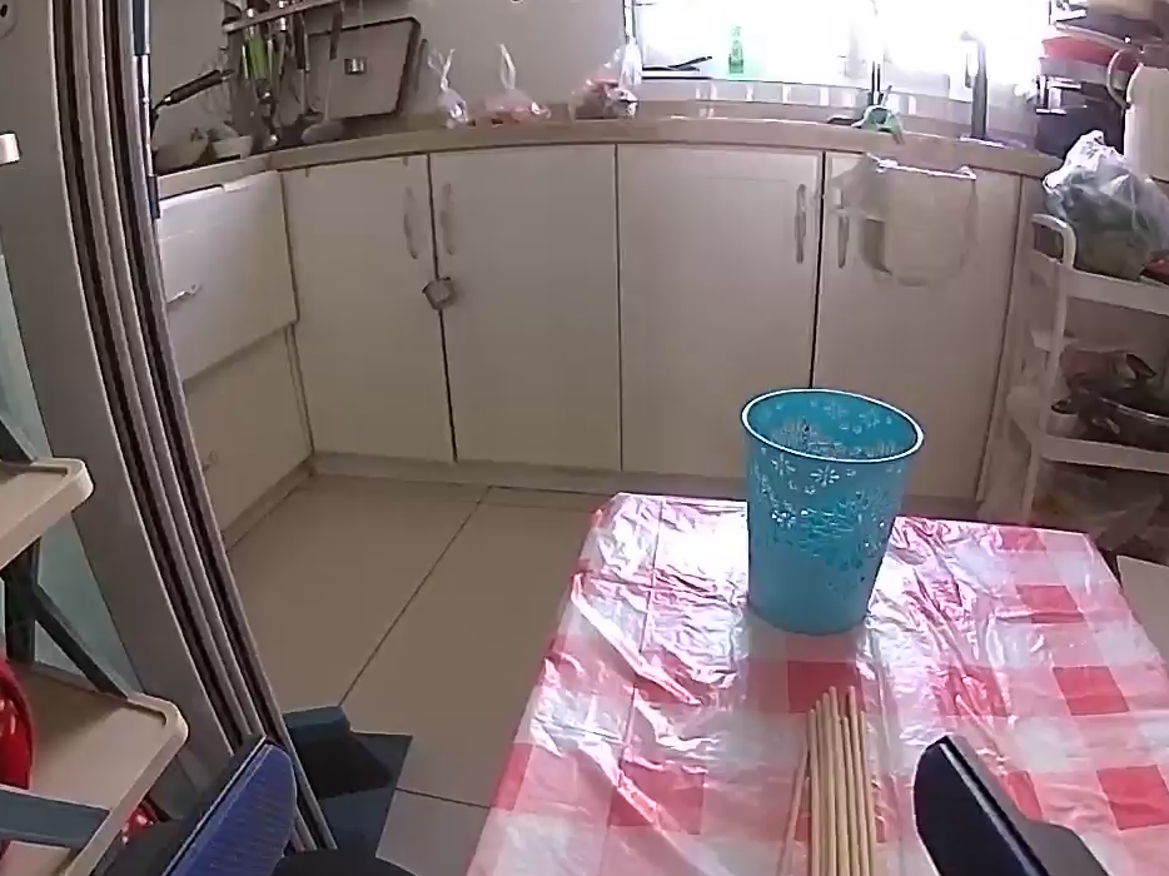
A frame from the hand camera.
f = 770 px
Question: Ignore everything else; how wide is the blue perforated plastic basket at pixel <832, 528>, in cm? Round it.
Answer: 11 cm

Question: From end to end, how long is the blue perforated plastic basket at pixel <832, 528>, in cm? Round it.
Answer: 20 cm

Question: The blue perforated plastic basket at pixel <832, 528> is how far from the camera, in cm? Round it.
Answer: 53 cm

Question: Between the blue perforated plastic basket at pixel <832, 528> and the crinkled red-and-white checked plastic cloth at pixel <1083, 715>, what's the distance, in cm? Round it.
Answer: 24 cm

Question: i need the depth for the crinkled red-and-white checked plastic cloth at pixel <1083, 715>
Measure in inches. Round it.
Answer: 19 in

